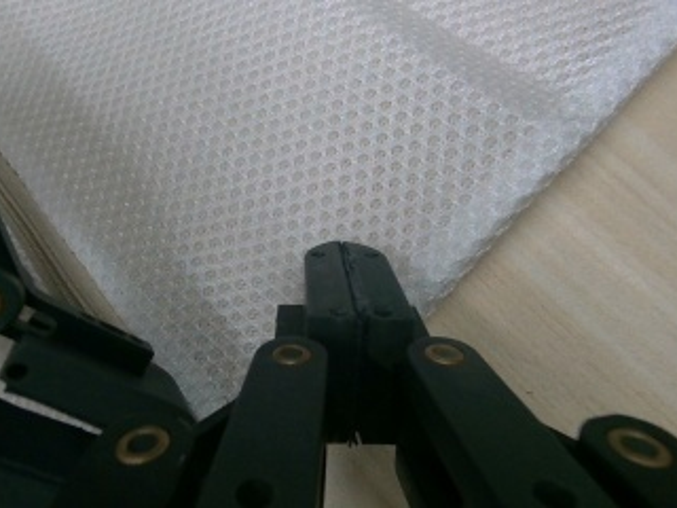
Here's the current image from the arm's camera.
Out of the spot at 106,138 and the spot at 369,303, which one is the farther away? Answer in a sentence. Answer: Seen from the camera, of the spot at 106,138 and the spot at 369,303 the further one is the spot at 106,138.
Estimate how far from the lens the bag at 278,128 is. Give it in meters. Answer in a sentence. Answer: In this image, the depth of the bag at 278,128 is roughly 0.124 meters.
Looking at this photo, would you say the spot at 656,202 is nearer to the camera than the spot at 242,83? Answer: Yes.
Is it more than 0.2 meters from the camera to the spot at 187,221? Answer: No.
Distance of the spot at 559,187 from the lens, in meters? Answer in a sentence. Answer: Along the camera's viewing axis, the spot at 559,187 is 0.111 meters out.
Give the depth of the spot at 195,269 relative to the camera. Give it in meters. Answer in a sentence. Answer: The spot at 195,269 has a depth from the camera of 0.117 meters.
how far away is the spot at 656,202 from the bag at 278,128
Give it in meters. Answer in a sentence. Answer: The distance of the bag at 278,128 from the spot at 656,202 is about 0.091 meters.
